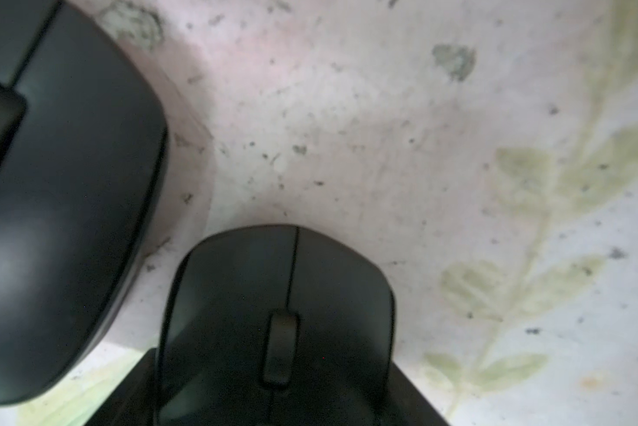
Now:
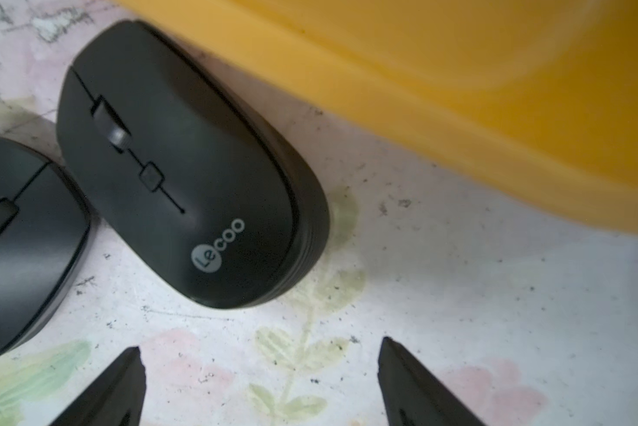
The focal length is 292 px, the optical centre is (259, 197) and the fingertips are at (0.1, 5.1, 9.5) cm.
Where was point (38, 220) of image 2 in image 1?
[70, 121]
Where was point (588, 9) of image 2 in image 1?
out of view
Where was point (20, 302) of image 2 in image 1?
[70, 289]
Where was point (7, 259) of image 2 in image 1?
[29, 211]
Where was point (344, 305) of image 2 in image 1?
[612, 196]
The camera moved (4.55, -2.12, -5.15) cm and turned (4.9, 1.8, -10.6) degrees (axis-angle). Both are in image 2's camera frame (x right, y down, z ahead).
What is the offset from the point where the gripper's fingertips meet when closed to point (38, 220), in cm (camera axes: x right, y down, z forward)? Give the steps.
In image 1: (70, 121)
Lens distortion: small
Corrected for the turn = (70, 121) rotated by (-4.9, -1.8, 10.6) degrees = (76, 112)
Parallax in y = 112 − 220 = -108 px
Pixels from centre = 112 − 197 = -85 px
Depth = (focal length × move down − pixels from centre × move ahead) ÷ parallax = (292 × (-2.12) − (-85) × (-5.15)) ÷ (-108) = (-619.04 − 437.75) ÷ (-108) = -1056.79 ÷ (-108) = 9.8 cm
Right of the camera = (x − centre x) × depth ÷ focal length = (38 − 259) × 9.8 ÷ 292 = -7.4 cm
Down from the camera = (y − centre y) × depth ÷ focal length = (220 − 197) × 9.8 ÷ 292 = 0.8 cm
From the fingertips = (right, down, depth) − fingertips = (-7.4, 0.8, 9.8) − (0.1, 5.1, 9.5) = (-7.5, -4.3, 0.3) cm
Between the fingers? no
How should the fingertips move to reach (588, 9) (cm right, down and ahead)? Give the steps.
In image 1: out of view, so can't triangulate
Depth by eye ≈ 7.8 cm
Right of the camera ≈ 8.9 cm
Down from the camera ≈ -4.7 cm
From the fingertips = (right, down, depth) − fingertips = (8.9, -4.7, 7.8) − (0.1, 5.1, 9.5) = (8.8, -9.8, -1.7) cm
Between the fingers? no
